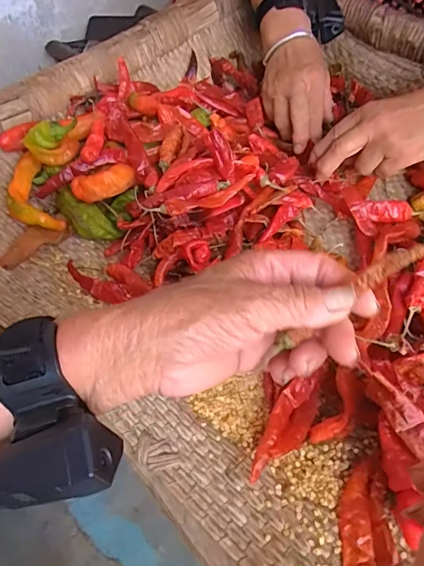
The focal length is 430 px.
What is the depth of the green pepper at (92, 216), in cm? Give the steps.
Edge pixels: (63, 187), (114, 240)
True size ≈ 7.1 cm
Size in the image = √((114 − 63)² + (240 − 187)²) = 74 px
Distance = focal length × true size / size in the image = 430 × 7.1 / 74 = 41.3 cm
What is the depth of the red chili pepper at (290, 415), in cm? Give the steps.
Edge pixels: (325, 364), (251, 483)
True size ≈ 10.2 cm
Size in the image = √((325 − 251)² + (483 − 364)²) = 140 px
Distance = focal length × true size / size in the image = 430 × 10.2 / 140 = 31.3 cm
